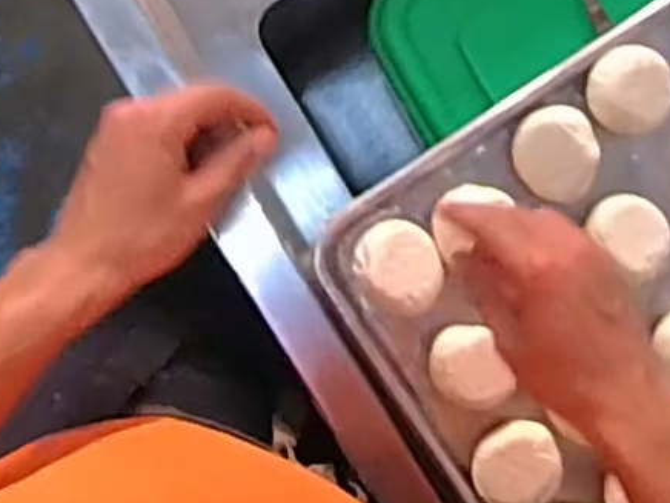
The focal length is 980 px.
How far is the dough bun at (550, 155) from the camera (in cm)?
62.3
